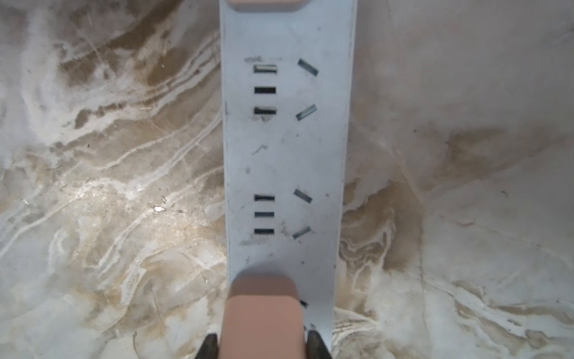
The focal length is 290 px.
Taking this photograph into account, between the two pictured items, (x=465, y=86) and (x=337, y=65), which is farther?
(x=465, y=86)

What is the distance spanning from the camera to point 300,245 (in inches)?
4.31

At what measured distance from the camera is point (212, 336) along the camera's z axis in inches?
3.46

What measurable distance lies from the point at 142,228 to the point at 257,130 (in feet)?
0.253

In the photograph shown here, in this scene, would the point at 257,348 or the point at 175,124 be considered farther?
the point at 175,124

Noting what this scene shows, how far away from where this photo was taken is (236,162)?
0.331ft

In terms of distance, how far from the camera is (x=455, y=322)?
0.536 ft

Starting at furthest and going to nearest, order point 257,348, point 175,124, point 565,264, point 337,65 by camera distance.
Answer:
point 565,264 > point 175,124 > point 337,65 > point 257,348

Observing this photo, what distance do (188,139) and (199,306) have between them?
0.080 m

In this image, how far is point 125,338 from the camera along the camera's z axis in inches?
5.73

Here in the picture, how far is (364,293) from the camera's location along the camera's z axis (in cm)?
15.3

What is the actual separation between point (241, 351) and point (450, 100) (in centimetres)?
12.6

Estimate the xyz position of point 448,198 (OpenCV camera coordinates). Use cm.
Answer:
(7.6, 0.9, 14.5)

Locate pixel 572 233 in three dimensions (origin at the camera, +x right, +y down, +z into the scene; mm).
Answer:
(140, 25, 157)

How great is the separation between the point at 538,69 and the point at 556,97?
15 millimetres

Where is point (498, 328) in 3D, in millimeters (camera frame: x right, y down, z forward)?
(113, 75, 167)

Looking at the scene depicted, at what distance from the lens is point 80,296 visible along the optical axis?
0.137 meters

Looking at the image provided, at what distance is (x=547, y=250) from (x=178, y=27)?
201mm

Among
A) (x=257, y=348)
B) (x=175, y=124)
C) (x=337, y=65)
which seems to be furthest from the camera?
(x=175, y=124)

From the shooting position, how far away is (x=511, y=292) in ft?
0.532

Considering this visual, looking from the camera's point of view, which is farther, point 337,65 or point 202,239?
point 202,239

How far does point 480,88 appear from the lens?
0.134 meters

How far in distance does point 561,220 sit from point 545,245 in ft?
0.043
